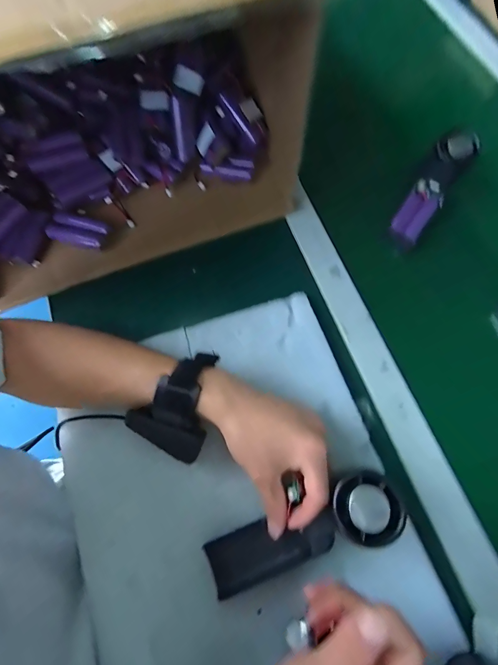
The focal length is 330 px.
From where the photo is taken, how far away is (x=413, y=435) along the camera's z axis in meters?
0.35

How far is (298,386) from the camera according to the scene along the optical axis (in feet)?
1.12

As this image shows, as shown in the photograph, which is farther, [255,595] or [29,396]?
[29,396]

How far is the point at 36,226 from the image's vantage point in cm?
37.8

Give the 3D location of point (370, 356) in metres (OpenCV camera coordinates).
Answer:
(0.135, 0.027, 0.367)

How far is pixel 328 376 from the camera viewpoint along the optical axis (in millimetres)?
350

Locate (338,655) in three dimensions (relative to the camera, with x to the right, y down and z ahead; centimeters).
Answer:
(5.0, 18.1, 18.7)

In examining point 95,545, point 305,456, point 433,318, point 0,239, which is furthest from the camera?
point 433,318

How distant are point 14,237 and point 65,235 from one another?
0.05 m

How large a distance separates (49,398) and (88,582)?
6.21 inches

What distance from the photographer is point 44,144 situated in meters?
0.37

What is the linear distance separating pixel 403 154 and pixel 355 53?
0.24 meters

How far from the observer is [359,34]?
0.66m

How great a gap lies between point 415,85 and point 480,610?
89.2cm

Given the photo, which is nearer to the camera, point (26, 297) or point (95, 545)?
point (95, 545)

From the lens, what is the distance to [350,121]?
0.78 meters

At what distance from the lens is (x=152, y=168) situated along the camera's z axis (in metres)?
0.42

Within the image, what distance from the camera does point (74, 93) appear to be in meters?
0.38

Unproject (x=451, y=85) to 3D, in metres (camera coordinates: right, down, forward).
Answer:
(0.422, -0.516, 0.692)

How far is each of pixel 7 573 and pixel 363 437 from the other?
0.983 feet

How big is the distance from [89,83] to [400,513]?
0.54m

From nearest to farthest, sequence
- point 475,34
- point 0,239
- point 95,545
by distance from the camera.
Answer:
point 95,545
point 0,239
point 475,34

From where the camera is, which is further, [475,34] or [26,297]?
[475,34]
